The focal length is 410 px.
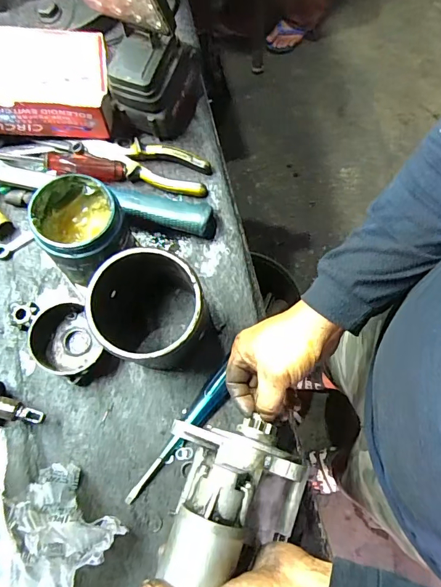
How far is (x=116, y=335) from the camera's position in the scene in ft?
1.645

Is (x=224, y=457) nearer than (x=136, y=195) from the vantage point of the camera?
Yes

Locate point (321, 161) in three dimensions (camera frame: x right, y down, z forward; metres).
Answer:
(0.362, -0.462, 1.456)

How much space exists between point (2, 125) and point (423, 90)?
152.4 cm

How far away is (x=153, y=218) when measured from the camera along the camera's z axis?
50.9cm

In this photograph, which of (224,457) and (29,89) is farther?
(29,89)

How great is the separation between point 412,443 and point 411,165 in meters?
0.222

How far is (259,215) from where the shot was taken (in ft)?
4.643

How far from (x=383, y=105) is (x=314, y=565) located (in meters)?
1.595

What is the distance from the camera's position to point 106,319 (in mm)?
501

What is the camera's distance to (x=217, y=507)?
0.292 metres

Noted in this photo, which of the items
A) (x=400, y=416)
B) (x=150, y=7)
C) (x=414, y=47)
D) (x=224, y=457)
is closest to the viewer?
(x=400, y=416)

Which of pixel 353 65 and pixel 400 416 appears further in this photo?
pixel 353 65

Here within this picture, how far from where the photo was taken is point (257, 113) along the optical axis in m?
1.500

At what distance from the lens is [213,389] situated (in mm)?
446

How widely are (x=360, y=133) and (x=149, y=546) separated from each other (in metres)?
1.460

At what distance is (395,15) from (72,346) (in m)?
1.762

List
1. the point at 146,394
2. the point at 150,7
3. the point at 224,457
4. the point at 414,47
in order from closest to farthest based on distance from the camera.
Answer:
the point at 224,457 → the point at 150,7 → the point at 146,394 → the point at 414,47

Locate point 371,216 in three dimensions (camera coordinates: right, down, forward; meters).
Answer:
(0.133, -0.067, 0.356)

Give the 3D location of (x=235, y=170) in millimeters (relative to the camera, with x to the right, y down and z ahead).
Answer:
(59, -423, 1455)

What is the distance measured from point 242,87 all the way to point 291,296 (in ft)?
2.866

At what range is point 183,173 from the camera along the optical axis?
1.806 ft

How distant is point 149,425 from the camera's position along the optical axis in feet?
1.541
